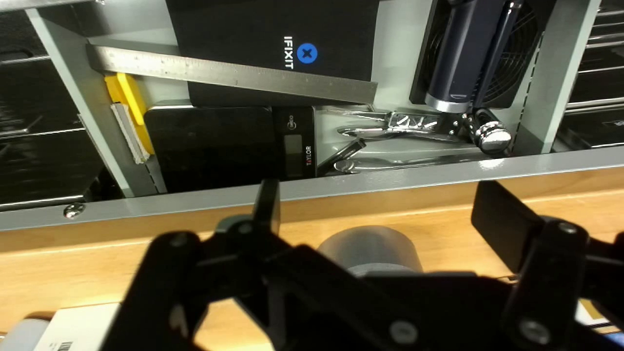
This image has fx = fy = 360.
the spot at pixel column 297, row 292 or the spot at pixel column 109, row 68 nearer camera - the spot at pixel column 297, row 292
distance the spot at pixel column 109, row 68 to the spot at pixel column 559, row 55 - 47.6 cm
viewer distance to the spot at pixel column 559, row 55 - 38.1 cm
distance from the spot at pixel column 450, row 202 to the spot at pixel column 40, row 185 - 47.6 cm
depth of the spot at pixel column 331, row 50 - 36.3 cm
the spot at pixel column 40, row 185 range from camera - 43.3 cm
